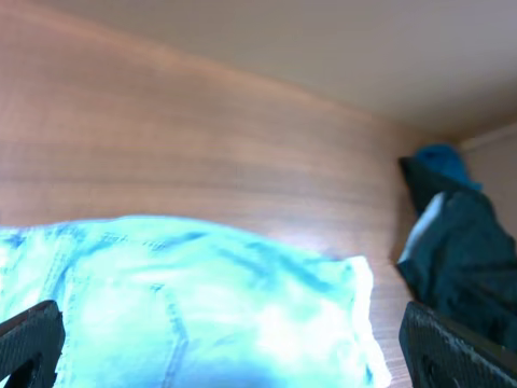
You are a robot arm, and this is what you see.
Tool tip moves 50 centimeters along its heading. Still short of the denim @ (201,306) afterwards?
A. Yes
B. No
B
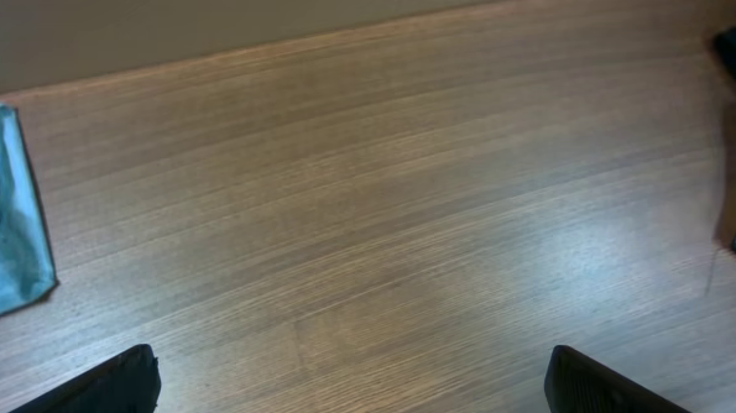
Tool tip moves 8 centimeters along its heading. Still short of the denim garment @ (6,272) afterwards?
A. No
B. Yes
B
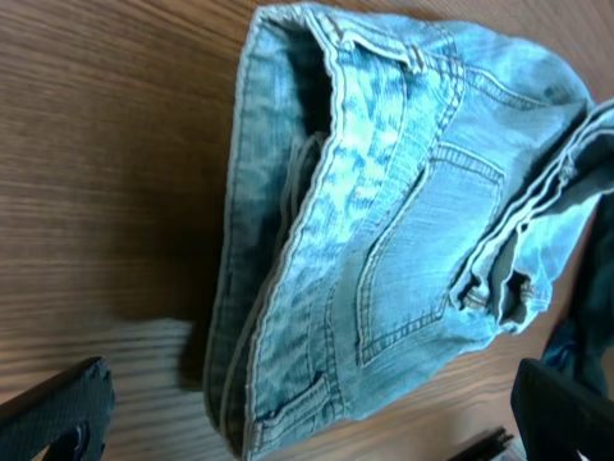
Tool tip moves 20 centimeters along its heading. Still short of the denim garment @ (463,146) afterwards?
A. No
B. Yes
A
